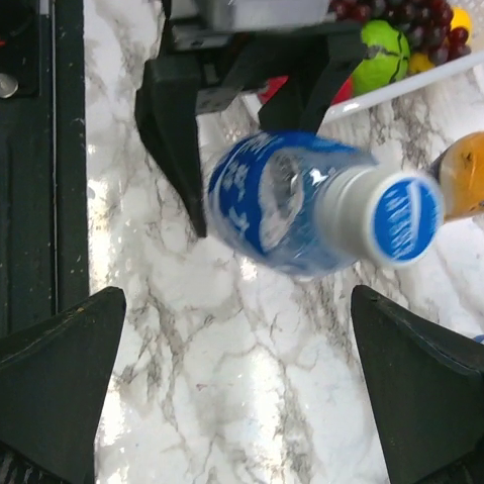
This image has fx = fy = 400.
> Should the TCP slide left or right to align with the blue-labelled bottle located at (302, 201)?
right
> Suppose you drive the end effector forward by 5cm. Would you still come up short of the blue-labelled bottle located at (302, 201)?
no
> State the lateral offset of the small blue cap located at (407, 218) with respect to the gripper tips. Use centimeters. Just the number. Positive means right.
5.1
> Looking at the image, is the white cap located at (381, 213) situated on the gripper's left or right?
right
